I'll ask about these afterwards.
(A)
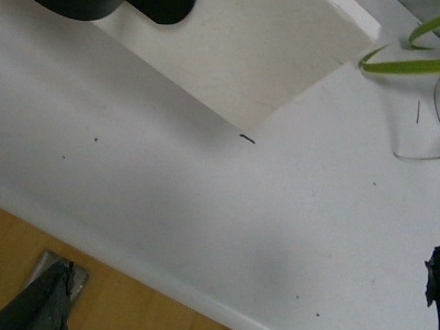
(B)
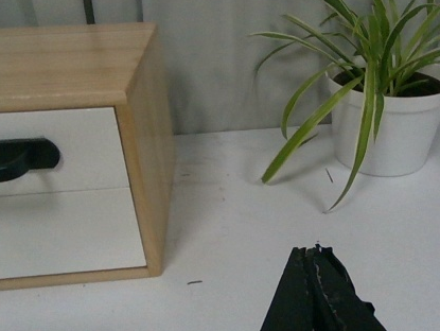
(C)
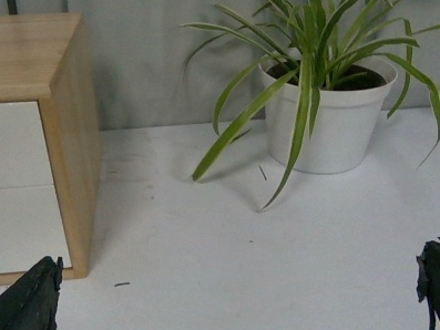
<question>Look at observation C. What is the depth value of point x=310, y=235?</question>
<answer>Roughly 51.6 cm.</answer>
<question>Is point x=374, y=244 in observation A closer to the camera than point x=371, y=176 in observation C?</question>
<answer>Yes.</answer>
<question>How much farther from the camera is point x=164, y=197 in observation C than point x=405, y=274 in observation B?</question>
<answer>13.3 cm.</answer>
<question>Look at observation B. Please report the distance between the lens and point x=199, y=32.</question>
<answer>Roughly 63.4 cm.</answer>
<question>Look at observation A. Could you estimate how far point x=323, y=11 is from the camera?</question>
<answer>Roughly 13.9 cm.</answer>
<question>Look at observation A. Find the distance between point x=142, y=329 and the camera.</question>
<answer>Roughly 105.1 cm.</answer>
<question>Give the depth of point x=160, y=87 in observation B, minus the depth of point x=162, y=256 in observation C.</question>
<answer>7.3 cm.</answer>
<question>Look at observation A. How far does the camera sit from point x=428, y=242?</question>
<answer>Roughly 44.8 cm.</answer>
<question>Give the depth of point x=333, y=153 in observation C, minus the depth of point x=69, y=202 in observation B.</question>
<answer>20.5 cm.</answer>
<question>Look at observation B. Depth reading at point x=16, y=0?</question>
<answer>Roughly 61.2 cm.</answer>
